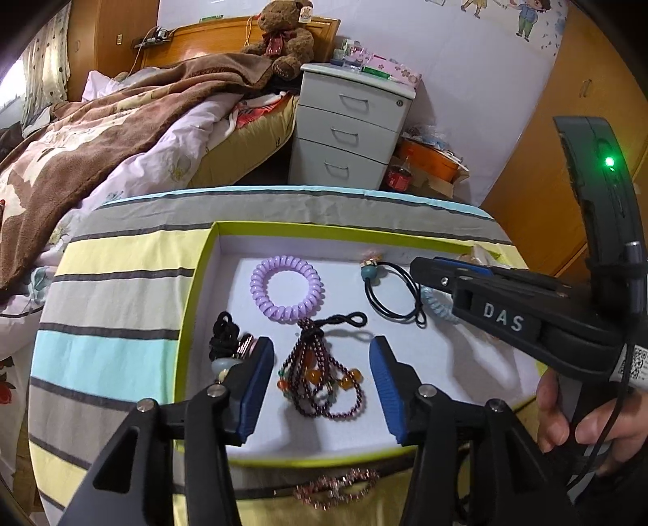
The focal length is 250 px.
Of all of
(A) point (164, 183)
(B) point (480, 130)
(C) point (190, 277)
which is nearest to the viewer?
(C) point (190, 277)

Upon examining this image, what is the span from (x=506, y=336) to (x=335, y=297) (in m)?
0.125

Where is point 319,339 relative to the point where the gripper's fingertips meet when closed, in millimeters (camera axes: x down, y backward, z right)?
(2, -15, 0)

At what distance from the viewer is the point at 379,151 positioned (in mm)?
808

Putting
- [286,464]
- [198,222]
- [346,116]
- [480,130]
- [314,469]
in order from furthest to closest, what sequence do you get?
[480,130]
[346,116]
[198,222]
[314,469]
[286,464]

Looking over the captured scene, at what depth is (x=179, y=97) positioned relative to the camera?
0.479 m

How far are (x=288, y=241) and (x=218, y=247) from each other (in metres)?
0.053

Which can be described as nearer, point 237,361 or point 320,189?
point 237,361

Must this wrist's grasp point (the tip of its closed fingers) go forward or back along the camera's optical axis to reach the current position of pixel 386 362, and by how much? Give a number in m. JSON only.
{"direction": "back", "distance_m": 0.035}

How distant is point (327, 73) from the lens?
2.041 ft

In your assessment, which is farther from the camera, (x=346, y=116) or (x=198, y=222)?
(x=346, y=116)

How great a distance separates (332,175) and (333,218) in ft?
2.597

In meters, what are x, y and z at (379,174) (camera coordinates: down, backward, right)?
(-0.398, -0.881, 0.228)

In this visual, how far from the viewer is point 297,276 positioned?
7.34 inches

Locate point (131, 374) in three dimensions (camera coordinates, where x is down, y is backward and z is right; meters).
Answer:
(0.062, -0.119, -0.123)

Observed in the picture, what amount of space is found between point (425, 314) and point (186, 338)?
0.172 m

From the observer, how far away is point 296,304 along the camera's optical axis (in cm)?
17.3

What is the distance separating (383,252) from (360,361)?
3.66 inches

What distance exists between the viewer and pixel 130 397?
0.110 meters

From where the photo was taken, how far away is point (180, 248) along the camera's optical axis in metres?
0.183

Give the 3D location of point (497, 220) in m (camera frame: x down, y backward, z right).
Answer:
(-0.281, -0.963, 0.862)

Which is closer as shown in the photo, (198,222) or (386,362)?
(386,362)

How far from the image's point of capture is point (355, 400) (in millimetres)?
140

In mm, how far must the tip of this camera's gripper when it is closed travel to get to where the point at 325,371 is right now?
23

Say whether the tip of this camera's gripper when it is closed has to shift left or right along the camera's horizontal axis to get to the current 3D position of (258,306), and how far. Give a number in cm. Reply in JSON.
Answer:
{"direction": "left", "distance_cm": 4.1}

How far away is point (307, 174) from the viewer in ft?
3.190

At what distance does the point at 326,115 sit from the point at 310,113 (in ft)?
0.207
